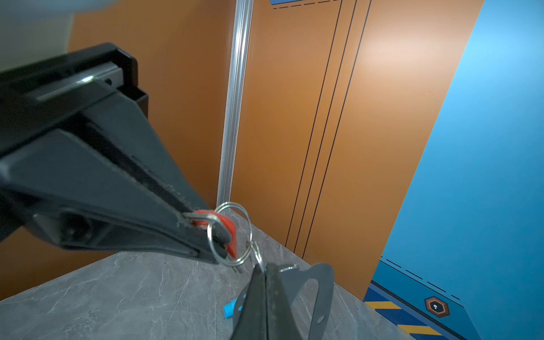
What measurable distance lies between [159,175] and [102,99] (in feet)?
0.118

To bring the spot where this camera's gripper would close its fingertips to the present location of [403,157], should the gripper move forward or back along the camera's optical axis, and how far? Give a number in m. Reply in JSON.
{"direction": "forward", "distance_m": 0.368}

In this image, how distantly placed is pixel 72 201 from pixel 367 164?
0.563 m

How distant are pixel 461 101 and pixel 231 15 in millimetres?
688

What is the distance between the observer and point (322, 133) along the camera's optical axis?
1.892 ft

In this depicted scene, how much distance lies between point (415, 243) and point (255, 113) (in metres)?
0.605

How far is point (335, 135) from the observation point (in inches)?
21.84

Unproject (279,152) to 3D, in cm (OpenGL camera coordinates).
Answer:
(5.0, 4.1, -68.0)

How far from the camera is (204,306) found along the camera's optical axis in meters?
0.470

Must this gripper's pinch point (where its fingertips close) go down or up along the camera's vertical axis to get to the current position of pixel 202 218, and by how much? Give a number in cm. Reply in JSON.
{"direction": "up", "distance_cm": 2.8}

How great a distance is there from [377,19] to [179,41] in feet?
1.744

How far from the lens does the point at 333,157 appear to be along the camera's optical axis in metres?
0.567

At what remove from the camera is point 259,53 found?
68.1 cm

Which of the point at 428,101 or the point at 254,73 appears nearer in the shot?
the point at 428,101

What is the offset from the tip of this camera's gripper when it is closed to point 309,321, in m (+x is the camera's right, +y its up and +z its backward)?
(0.113, -0.320, -0.385)

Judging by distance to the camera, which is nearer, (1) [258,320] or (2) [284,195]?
(1) [258,320]

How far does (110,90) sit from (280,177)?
0.627m

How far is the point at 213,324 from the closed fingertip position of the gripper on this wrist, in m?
0.465

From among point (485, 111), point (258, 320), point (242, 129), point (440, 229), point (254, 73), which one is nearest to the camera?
point (258, 320)

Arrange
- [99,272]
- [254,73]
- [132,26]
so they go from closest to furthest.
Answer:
[132,26] → [99,272] → [254,73]

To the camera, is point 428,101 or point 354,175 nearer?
point 428,101

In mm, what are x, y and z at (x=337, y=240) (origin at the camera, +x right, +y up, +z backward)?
(223, -220, -589)

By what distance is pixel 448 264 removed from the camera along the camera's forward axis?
435 mm

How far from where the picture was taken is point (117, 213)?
68 mm

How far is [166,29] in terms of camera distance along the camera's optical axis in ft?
1.714

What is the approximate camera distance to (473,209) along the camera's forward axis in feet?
1.311

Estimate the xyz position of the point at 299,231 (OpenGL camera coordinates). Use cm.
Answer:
(12.0, -22.1, -67.0)
